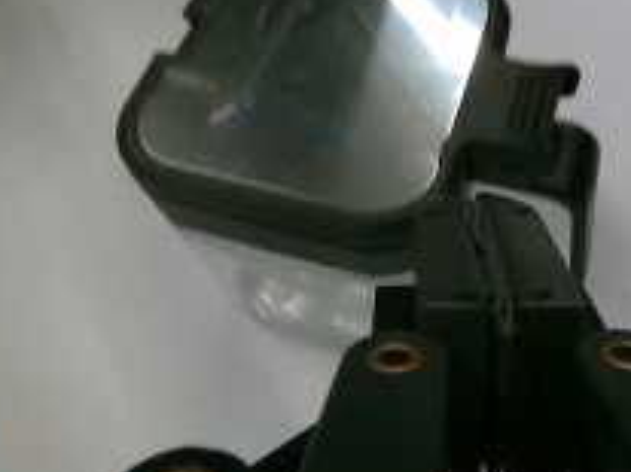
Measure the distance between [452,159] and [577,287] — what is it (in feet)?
0.211

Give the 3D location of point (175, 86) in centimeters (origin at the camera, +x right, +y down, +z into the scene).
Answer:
(-3.1, -3.4, 15.6)

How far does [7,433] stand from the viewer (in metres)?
0.213

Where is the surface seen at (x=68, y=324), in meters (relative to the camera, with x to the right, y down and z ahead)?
(-0.077, 0.028, 0.226)

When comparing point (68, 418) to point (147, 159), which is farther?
point (68, 418)

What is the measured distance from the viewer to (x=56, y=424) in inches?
8.34

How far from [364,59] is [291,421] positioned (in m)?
0.108

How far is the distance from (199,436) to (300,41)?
0.387 ft

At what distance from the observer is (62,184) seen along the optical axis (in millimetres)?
252

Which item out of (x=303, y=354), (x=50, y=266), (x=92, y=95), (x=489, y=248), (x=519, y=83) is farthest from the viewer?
(x=92, y=95)

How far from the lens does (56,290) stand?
0.232 meters

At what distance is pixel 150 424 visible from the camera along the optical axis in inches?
8.13

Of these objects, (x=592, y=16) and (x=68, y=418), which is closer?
(x=68, y=418)

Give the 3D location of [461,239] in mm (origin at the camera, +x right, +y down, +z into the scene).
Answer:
(21, 0, 93)

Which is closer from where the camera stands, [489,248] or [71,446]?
[489,248]

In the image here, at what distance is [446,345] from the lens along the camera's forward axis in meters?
0.077

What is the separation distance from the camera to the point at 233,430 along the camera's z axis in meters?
0.201

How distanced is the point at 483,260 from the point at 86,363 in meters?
0.163

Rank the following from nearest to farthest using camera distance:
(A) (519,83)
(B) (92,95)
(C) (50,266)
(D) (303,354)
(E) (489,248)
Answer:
1. (E) (489,248)
2. (A) (519,83)
3. (D) (303,354)
4. (C) (50,266)
5. (B) (92,95)

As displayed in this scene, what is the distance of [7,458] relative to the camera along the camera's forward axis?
8.25 inches

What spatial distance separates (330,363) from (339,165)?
0.278 ft

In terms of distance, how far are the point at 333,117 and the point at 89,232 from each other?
127mm

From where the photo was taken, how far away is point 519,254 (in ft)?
0.279
